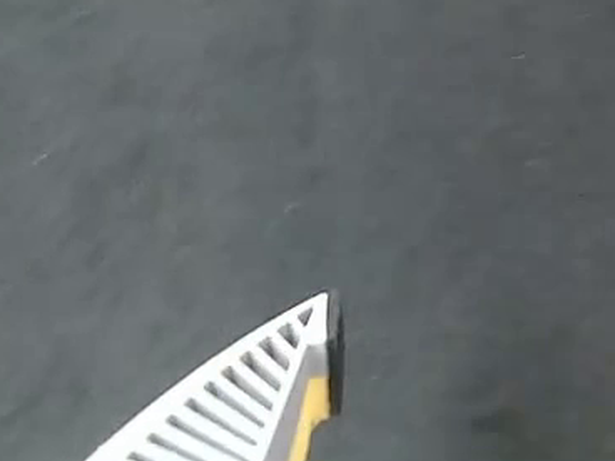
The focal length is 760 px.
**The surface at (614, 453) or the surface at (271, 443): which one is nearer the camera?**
surface at (271, 443)

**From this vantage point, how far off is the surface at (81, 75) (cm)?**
24.6

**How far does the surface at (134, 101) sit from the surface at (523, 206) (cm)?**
12.4

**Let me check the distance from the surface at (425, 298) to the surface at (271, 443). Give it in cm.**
11.9

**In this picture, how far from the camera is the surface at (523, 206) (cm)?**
21.7

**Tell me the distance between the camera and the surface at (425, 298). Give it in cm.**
20.9

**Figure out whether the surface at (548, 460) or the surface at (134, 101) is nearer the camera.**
surface at (548, 460)

